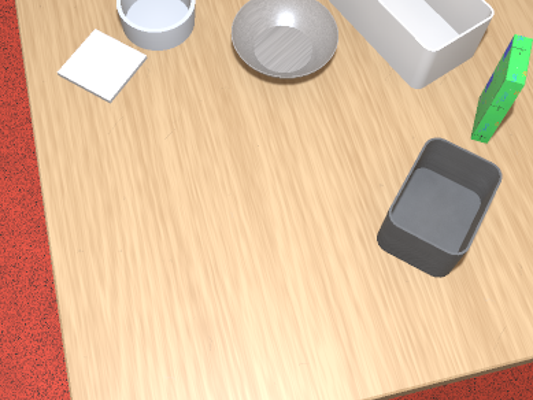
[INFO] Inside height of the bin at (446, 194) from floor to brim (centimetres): 6
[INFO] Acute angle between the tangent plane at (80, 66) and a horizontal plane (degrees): 0
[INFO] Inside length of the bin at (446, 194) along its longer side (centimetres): 10
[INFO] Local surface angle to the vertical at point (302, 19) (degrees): 48
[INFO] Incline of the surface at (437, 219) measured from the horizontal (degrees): 0
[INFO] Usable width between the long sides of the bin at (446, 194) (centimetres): 7
